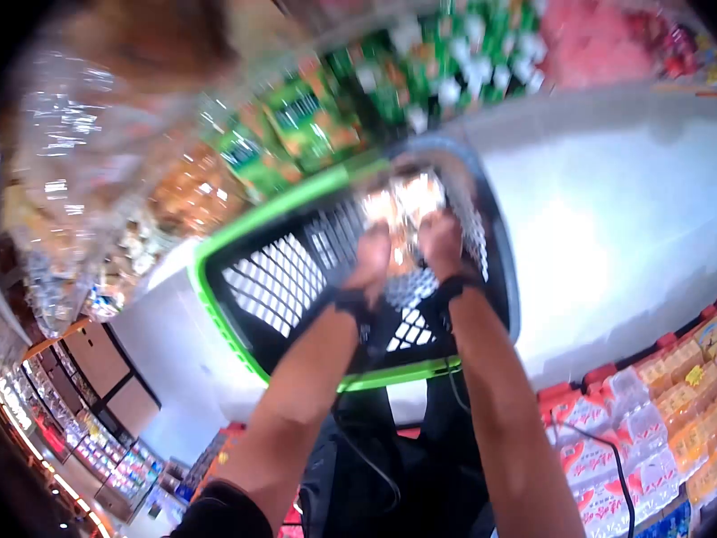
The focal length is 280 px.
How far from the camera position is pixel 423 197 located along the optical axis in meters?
0.750

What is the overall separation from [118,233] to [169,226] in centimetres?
21.8

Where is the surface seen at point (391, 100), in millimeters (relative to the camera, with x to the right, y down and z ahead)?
(38, -196, 276)

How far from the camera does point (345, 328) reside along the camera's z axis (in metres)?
0.319

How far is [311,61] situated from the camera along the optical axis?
0.249m

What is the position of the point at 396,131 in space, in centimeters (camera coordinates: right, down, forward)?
(4.5, -16.6, 30.2)

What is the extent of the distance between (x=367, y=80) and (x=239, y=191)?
0.858ft

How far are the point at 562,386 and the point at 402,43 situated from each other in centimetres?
143.7

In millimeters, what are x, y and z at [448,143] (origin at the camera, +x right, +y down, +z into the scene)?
(111, -157, 307)

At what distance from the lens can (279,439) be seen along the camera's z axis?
20.7 cm

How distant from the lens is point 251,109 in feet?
0.958

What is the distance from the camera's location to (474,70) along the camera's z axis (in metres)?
0.238

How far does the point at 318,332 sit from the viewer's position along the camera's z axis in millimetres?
310

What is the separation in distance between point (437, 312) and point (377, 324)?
0.082 m

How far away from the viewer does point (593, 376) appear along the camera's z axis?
894 mm

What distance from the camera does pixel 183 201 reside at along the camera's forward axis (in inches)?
17.28
